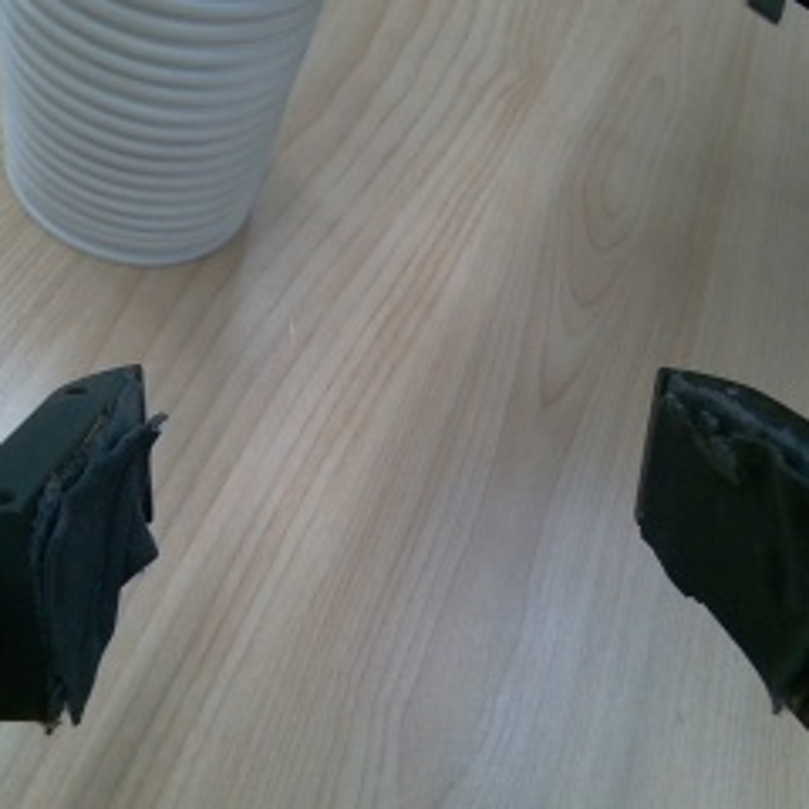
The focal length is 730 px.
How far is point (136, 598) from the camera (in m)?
0.166
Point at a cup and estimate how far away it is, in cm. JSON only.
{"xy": [146, 82], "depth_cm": 15.0}
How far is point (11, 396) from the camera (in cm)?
17.8
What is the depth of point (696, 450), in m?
0.090
